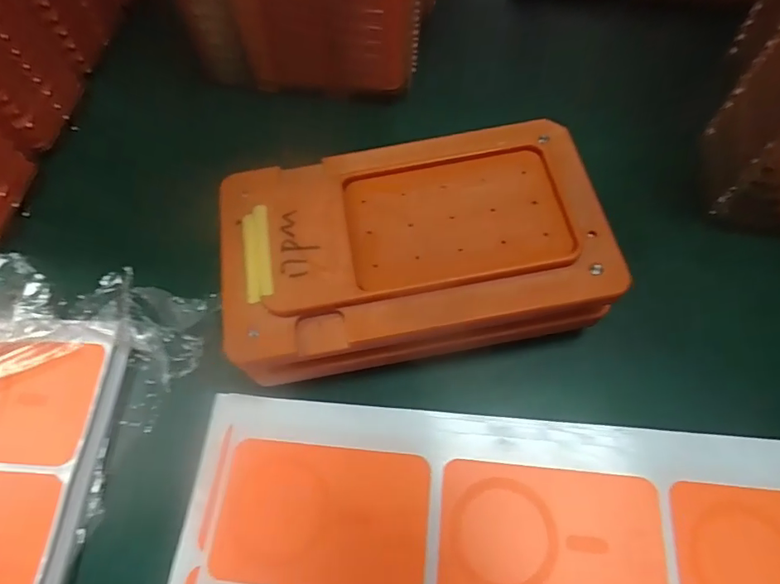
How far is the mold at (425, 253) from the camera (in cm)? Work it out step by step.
Edges: (221, 295), (610, 225)
Actual size ≈ 22.9 cm
Size in pixels = √((610 - 221)² + (295 - 225)²) = 395 px
Focal length ≈ 490 px
Distance = focal length × actual size / size in pixels = 490 × 22.9 / 395 = 28.4 cm
